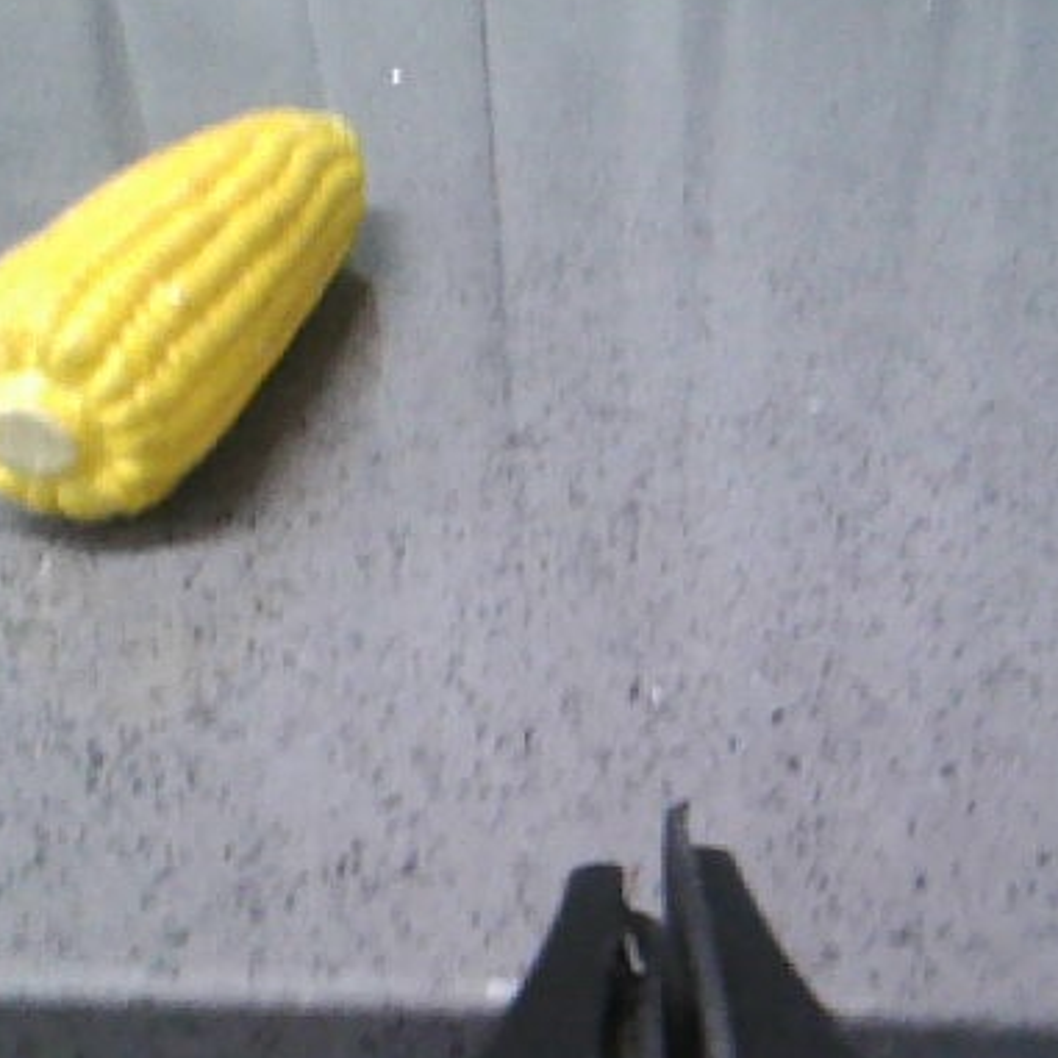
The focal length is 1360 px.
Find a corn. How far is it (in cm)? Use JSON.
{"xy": [112, 342], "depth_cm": 25.0}
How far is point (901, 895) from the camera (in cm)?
18.8
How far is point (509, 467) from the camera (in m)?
0.286
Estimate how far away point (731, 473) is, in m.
0.283
